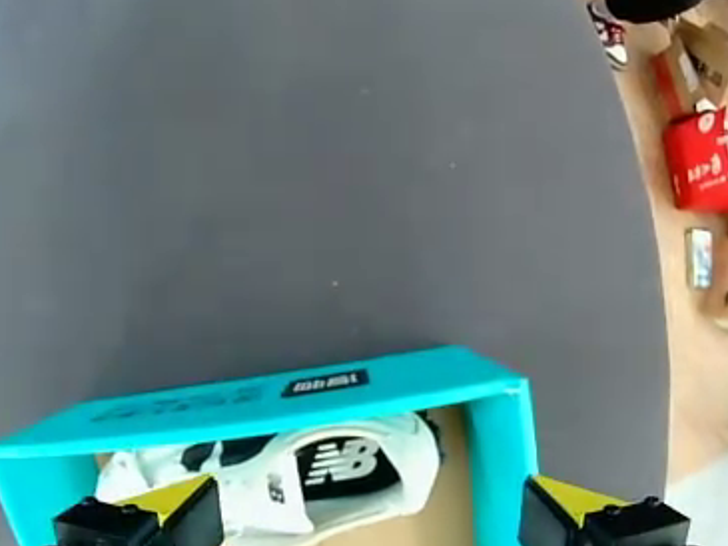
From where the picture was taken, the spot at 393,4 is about 36.0 cm away.
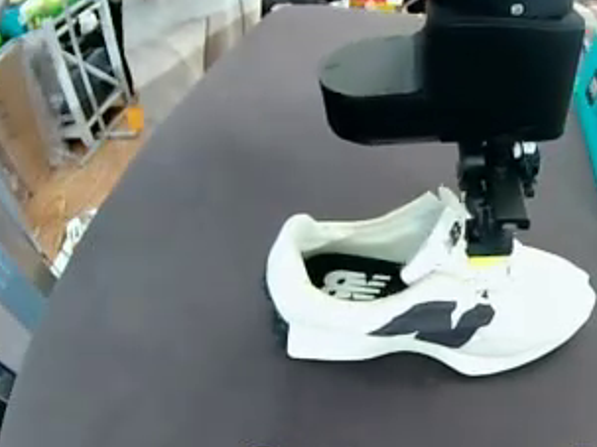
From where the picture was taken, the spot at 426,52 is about 15.2 cm away.
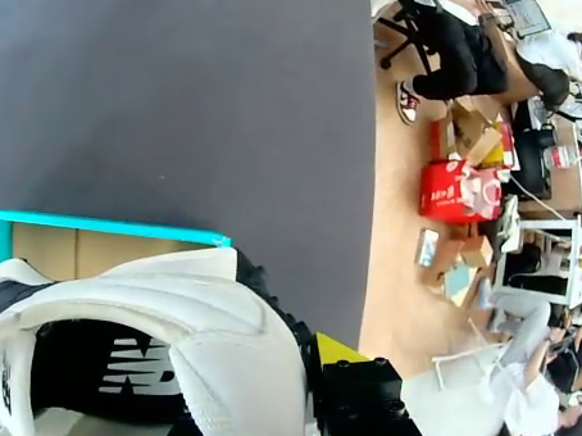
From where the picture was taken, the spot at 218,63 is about 36.7 cm away.
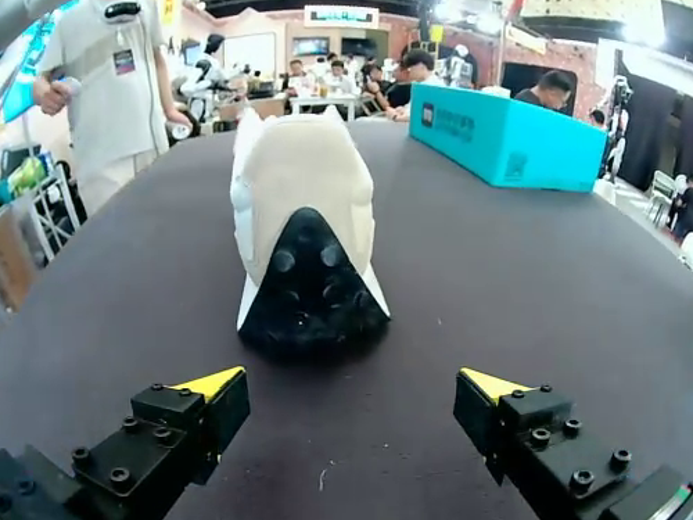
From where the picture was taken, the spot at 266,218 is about 12.2 cm away.
